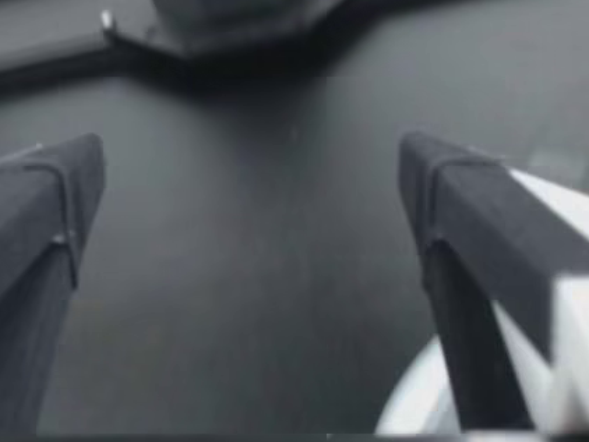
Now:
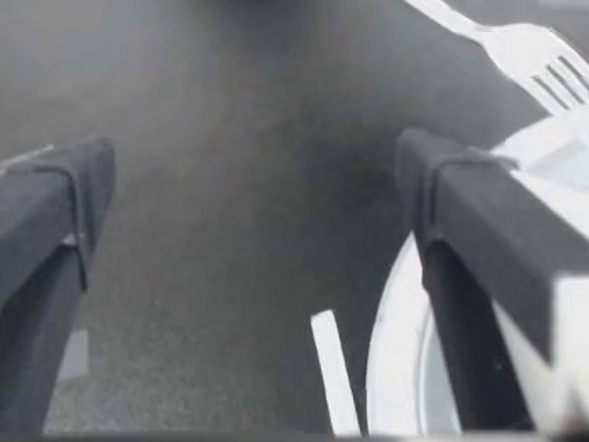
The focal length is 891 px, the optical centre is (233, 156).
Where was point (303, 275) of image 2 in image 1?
[301, 407]
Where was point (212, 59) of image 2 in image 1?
[226, 198]
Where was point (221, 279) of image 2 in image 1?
[223, 406]
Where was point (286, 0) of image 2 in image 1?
[297, 150]
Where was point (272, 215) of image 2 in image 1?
[275, 348]
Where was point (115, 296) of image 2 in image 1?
[121, 415]
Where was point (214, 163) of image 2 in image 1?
[222, 296]
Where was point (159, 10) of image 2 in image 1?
[179, 150]
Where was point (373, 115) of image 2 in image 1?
[372, 261]
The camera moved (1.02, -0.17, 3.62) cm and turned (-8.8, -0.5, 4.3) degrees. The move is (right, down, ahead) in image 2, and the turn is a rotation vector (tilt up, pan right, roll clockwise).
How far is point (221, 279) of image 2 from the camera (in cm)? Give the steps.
In image 1: (223, 406)
Lens distortion: small
With the camera's turn undone = (223, 406) rotated by (8.8, 0.5, -4.3) degrees = (244, 263)
Shift in x = 244 − 221 = 23 px
Pixels from centre = 244 − 233 = 11 px
Depth = (focal length × move right − pixels from centre × move ahead) ÷ shift = (891 × 1.02 − 11 × 3.62) ÷ 23 = (908.82 − 39.82) ÷ 23 = 869 ÷ 23 = 37.8 cm
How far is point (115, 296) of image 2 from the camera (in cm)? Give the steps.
In image 1: (121, 415)
Lens distortion: small
With the camera's turn undone = (121, 415) rotated by (8.8, 0.5, -4.3) degrees = (146, 279)
Shift in x = 146 − 115 = 31 px
Pixels from centre = 146 − 233 = -87 px
Depth = (focal length × move right − pixels from centre × move ahead) ÷ shift = (891 × 1.02 − (-87) × 3.62) ÷ 31 = (908.82 − (-314.94)) ÷ 31 = 1223.76 ÷ 31 = 39.5 cm
